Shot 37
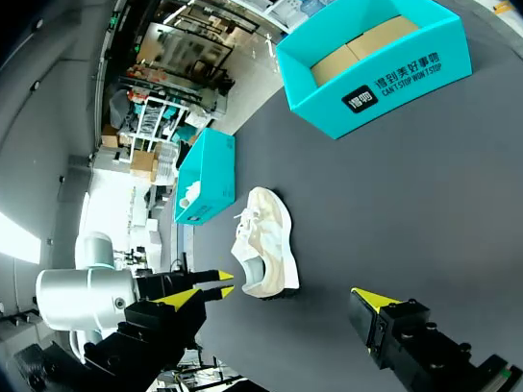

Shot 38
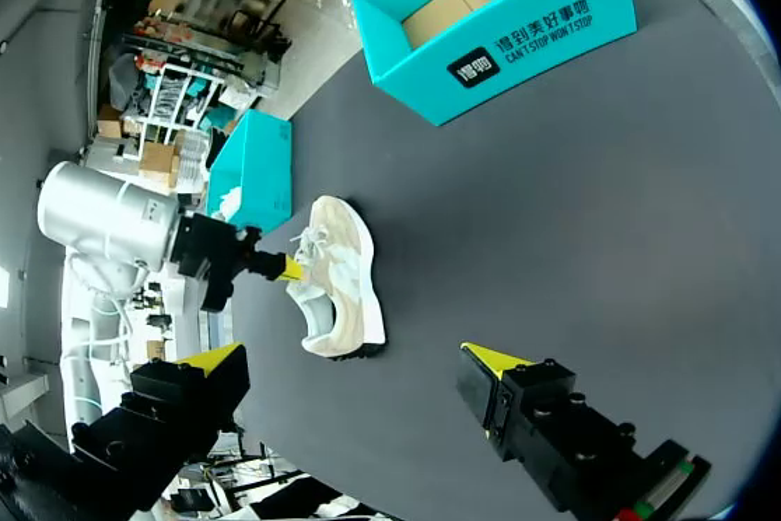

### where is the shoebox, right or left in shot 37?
Right.

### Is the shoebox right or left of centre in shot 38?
Left.

